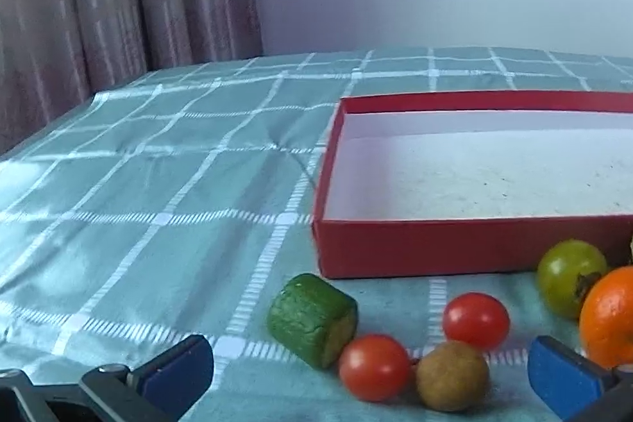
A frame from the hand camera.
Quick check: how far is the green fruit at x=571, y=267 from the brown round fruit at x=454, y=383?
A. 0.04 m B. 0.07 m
B
